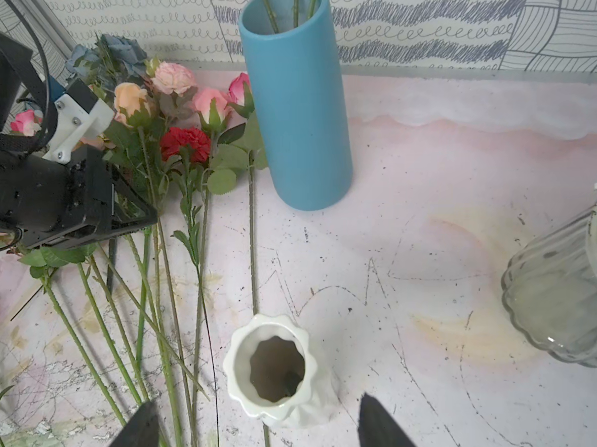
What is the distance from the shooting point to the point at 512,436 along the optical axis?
1.000ft

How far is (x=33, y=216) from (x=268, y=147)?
221mm

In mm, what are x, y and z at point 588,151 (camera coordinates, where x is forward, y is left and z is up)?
(412, -308, 72)

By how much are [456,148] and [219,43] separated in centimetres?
41.6

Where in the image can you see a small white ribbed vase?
(304, 413)

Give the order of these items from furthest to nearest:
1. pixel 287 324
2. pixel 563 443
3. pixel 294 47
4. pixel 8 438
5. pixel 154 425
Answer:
1. pixel 8 438
2. pixel 563 443
3. pixel 294 47
4. pixel 287 324
5. pixel 154 425

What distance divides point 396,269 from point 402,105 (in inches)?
8.70

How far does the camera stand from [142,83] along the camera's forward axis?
0.508 metres

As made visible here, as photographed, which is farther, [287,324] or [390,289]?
[390,289]

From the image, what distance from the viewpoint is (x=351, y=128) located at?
477 mm

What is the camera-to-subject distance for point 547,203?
1.287 feet

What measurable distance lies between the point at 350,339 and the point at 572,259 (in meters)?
0.187

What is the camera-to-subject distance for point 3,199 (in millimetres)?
214

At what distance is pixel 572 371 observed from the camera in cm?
32.1

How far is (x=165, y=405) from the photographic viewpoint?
347mm

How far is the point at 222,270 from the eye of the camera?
1.346 feet

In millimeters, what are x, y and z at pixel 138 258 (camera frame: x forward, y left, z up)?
(417, 208, -43)

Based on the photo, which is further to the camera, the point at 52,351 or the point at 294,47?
the point at 52,351
